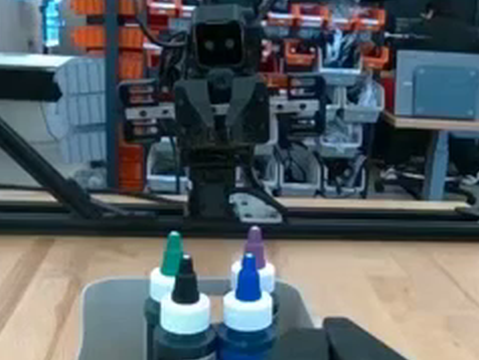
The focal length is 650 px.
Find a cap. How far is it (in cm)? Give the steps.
Position in the image: (186, 308)
Endpoints: (184, 256), (184, 332)
Span in pixels = 332 - 256 = 76 px
Actual span: about 4.1 cm
Depth = focal length * actual span / span in pixels = 650 * 4.1 / 76 = 35.1 cm
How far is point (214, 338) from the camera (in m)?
0.355
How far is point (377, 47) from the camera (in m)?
2.311
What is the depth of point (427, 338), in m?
0.538
